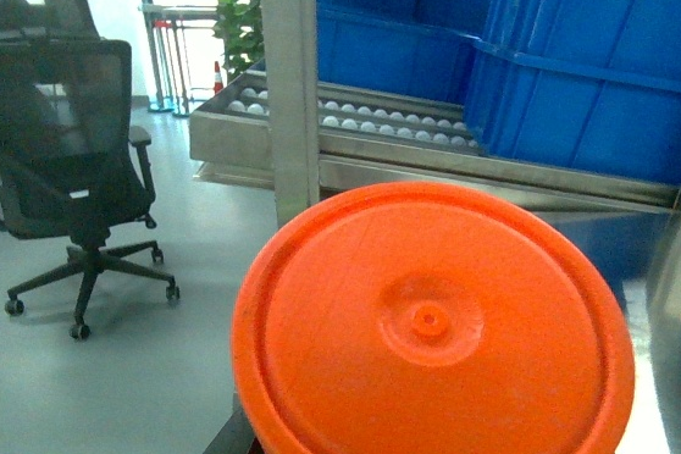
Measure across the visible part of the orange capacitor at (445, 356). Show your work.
True span ≈ 4.9 cm
Opposite edges: (261, 443), (603, 282)
Apparent span = √((603 − 261)² + (443 − 282)²) = 378 px
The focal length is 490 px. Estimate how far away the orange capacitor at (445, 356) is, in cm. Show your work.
Depth = focal length × true span ÷ apparent span = 490 × 4.9 ÷ 378 = 6.4 cm
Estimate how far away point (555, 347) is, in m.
0.062
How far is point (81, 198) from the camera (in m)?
1.568
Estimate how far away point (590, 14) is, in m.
0.696
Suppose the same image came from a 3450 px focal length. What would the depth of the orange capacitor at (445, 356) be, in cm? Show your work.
Depth = focal length × true span ÷ apparent span = 3450 × 4.9 ÷ 378 = 44.7 cm
